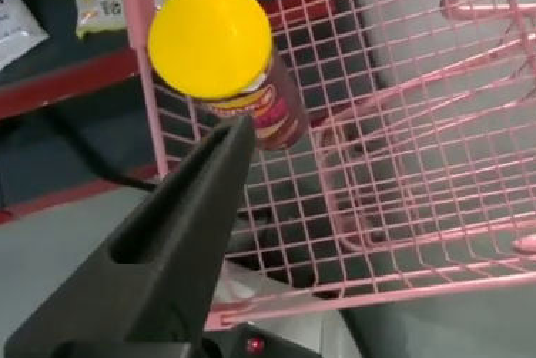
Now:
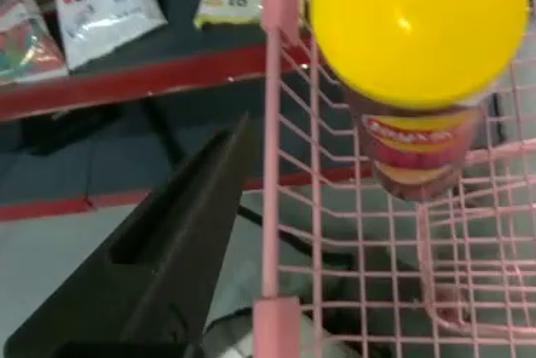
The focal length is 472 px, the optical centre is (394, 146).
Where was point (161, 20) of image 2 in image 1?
[43, 35]
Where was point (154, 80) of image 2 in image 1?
[50, 89]
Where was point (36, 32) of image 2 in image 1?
out of view
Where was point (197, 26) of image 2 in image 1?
[79, 36]
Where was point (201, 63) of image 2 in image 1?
[91, 68]
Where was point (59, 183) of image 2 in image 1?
out of view
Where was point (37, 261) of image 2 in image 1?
out of view
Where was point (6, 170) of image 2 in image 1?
out of view
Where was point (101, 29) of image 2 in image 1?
out of view
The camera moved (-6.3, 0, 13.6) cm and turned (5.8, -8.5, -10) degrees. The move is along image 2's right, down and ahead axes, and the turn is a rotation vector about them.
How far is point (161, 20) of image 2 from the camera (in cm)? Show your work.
In image 1: (43, 35)
Lens distortion: small
Without the rotation = (43, 35) rotated by (-5.8, 8.5, 10) degrees = (165, 45)
Disparity in y = 45 - 20 = 25 px
Pixels from centre = 45 - 146 = -101 px
Depth = (focal length * move down - pixels from centre * move ahead) / disparity = (472 * 0 - (-101) * 13.6) / 25 = (0 - (-1373.6)) / 25 = 1373.6 / 25 = 54.9 cm
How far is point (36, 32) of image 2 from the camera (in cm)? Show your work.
In image 1: out of view, so can't triangulate
Estimated depth ≈ 56.5 cm
